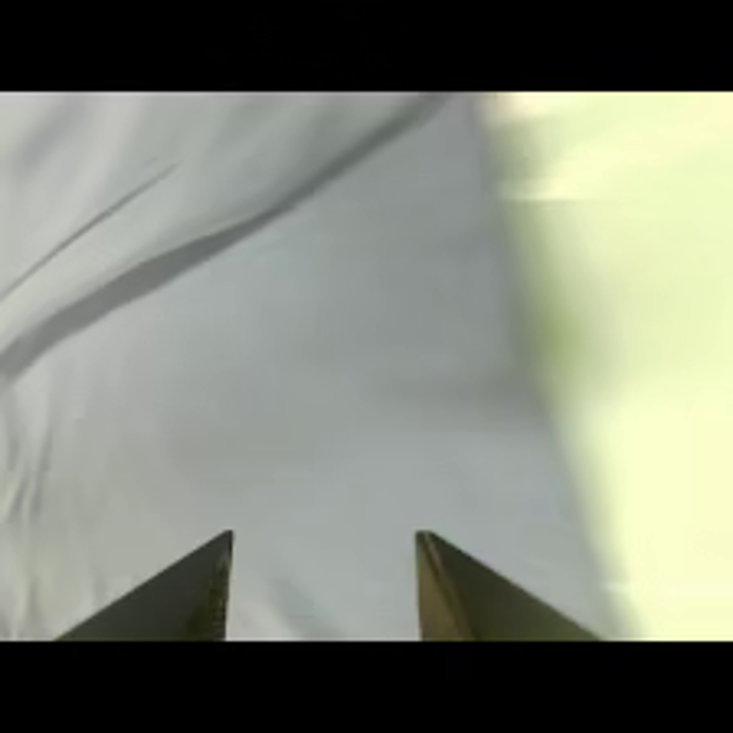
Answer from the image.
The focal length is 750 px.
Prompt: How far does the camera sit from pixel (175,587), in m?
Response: The camera is 0.154 meters from pixel (175,587).

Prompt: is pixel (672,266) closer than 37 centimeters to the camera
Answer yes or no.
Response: Yes.

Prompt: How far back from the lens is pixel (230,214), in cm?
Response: The depth is 29.1 centimeters.

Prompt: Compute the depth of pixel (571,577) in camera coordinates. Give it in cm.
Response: I'd say 23.1 centimeters.

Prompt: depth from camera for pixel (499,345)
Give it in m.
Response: Looks like 0.227 meters.

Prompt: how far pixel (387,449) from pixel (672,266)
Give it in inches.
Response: They're about 4.5 inches apart.

